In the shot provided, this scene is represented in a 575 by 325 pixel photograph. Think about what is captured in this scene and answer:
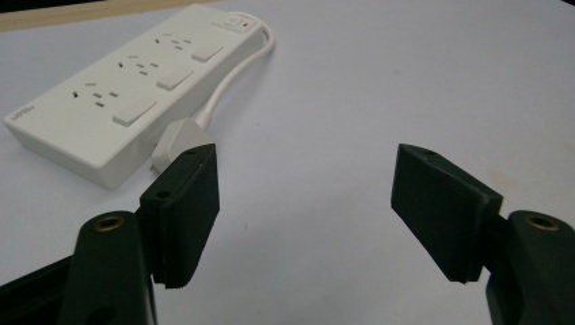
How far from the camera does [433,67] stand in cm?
30.8

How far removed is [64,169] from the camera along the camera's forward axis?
0.20 metres

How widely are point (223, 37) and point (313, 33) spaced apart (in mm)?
115

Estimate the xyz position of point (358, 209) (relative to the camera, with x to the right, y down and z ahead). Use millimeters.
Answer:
(47, 31, 194)

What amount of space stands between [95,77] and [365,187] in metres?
0.22

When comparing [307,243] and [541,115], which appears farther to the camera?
[541,115]

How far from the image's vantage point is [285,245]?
0.575 ft

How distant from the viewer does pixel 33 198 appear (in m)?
0.18

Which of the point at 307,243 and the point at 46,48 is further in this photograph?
the point at 46,48

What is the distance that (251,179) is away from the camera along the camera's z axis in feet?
0.67

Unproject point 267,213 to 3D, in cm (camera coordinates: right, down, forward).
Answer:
(-1.3, 3.2, 18.8)

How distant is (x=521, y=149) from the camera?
0.784 feet

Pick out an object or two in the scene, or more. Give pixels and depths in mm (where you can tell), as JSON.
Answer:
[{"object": "white plug", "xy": [183, 142]}, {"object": "strip", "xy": [137, 88], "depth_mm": 222}]

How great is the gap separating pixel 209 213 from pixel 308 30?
12.03 inches

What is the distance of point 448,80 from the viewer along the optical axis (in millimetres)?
295

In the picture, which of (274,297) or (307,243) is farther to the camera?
(307,243)

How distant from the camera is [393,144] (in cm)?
23.2

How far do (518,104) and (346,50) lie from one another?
175 millimetres
